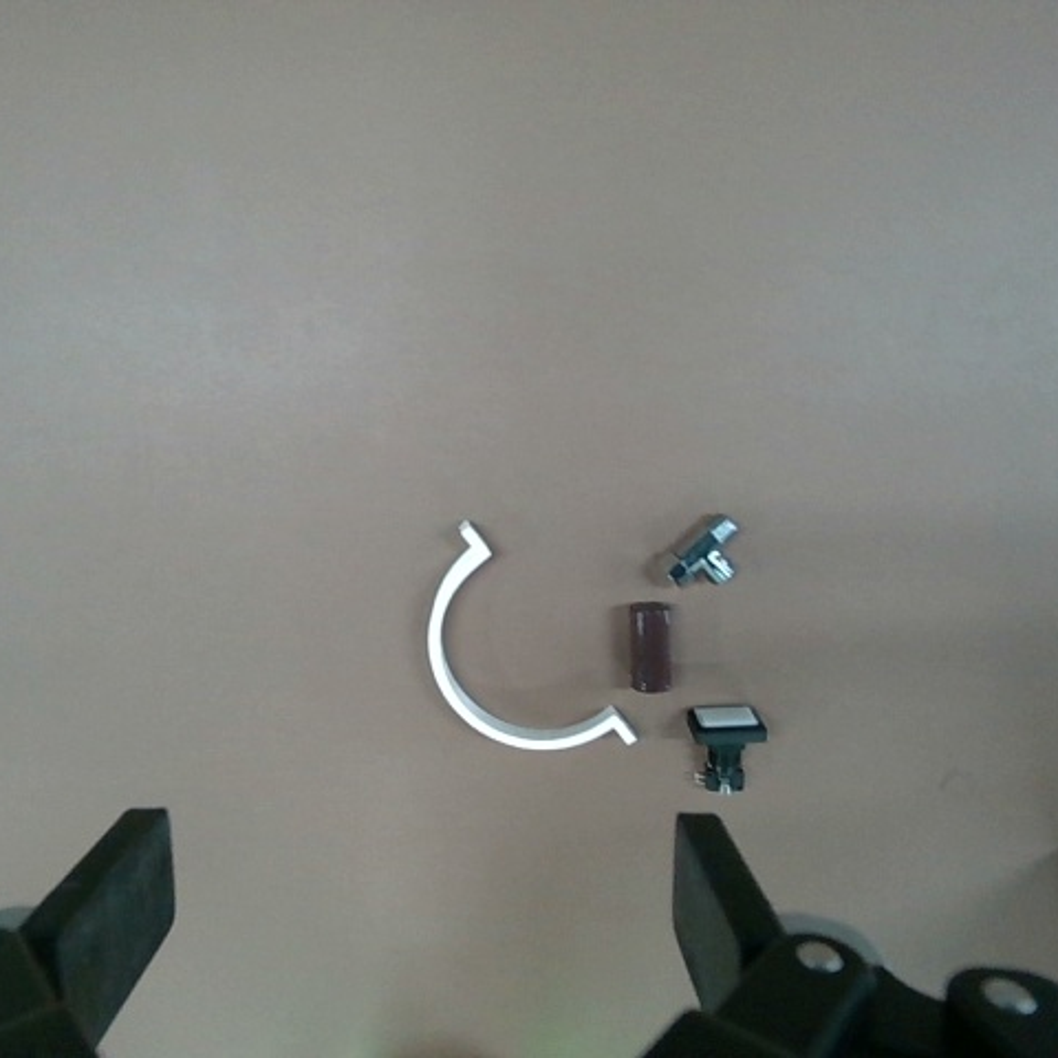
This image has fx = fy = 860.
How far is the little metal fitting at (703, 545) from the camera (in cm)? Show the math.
Actual size ≈ 4.0 cm
Edges: (703, 523), (703, 578)
Apparent size = 578 - 523 = 55 px
Depth = focal length · actual size / apparent size = 860 · 4.0 / 55 = 62.5 cm
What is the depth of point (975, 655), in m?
0.630
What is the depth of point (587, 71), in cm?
57.4
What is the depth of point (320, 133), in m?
0.581
